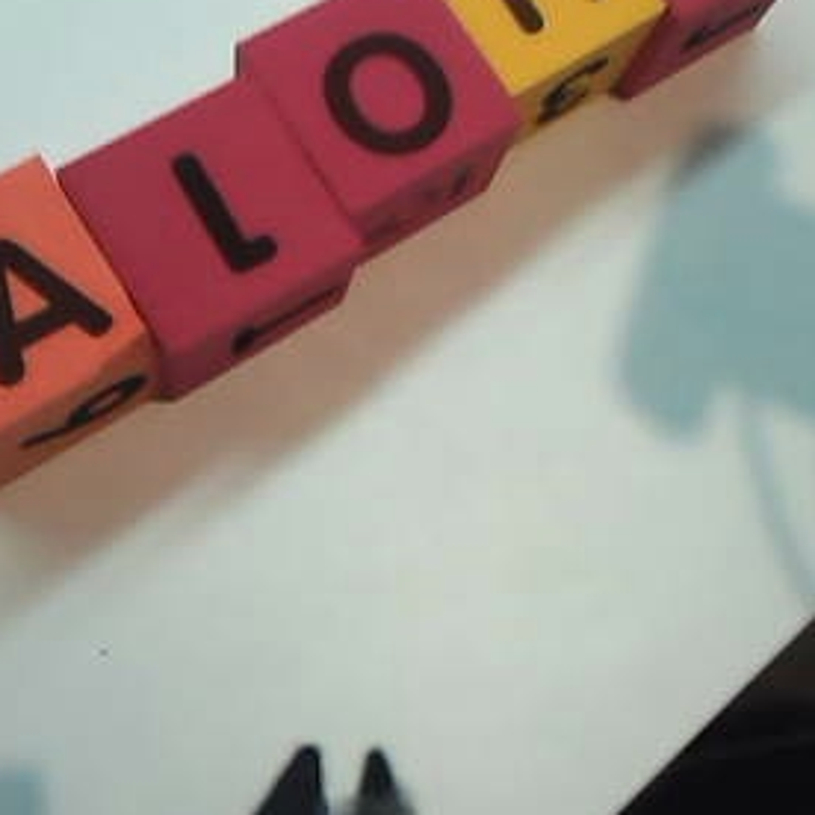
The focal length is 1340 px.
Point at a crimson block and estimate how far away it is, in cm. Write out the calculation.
Location: (217, 225)
Endpoints: (160, 120), (273, 341)
Span in pixels = √((273 - 160)² + (341 - 120)²) = 248 px
True span ≈ 6.0 cm
Distance from the camera = focal length × true span / span in pixels = 1340 × 6.0 / 248 = 32.4 cm
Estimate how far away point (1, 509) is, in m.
0.325
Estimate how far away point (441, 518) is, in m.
0.342
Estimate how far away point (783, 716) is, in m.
1.015
